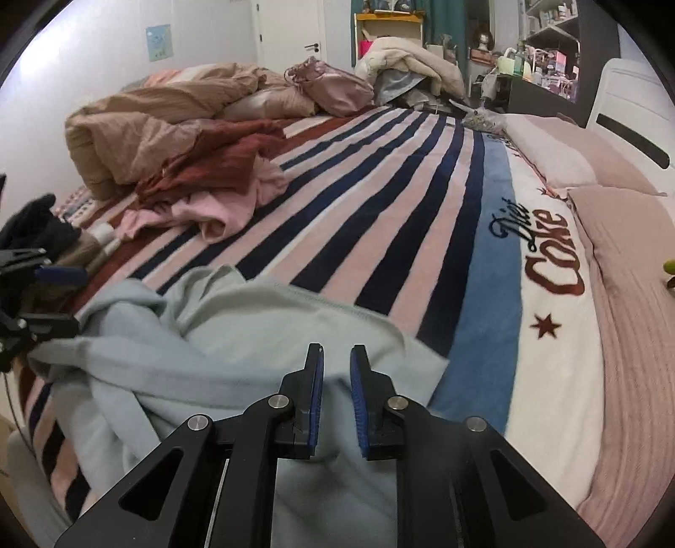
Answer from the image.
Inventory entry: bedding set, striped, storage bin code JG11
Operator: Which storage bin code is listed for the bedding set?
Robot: The bedding set's storage bin code is JG11.
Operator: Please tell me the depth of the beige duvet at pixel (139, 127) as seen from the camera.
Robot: 395 mm
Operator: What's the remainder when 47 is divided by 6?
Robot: 5
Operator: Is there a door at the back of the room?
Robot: Yes, a white one.
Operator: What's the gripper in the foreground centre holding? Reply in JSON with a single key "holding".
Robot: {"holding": null}
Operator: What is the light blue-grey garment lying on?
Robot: The striped bed cover.
